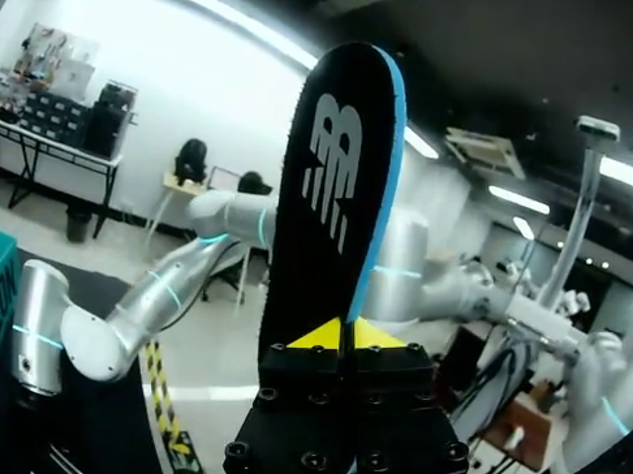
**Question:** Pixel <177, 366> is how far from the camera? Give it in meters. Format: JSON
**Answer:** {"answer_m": 1.38}

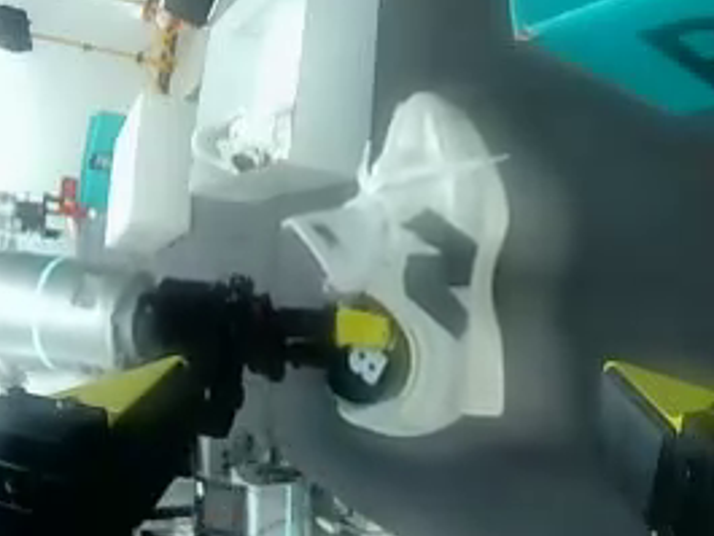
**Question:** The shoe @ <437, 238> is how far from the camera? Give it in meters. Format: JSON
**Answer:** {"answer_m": 0.45}

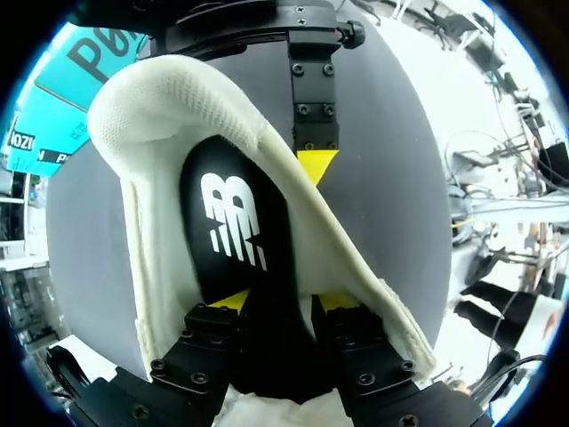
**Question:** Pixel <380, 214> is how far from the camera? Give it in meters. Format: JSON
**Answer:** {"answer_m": 0.14}

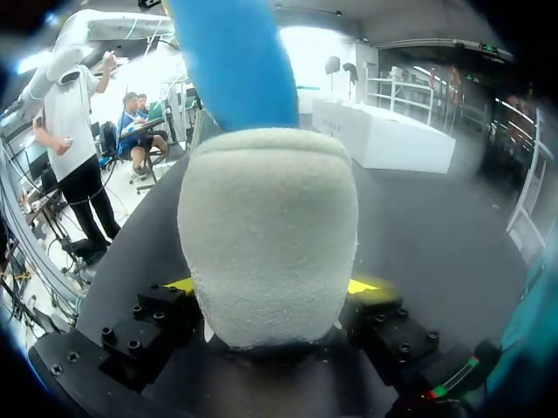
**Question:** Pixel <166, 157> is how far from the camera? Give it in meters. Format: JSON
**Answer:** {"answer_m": 1.66}

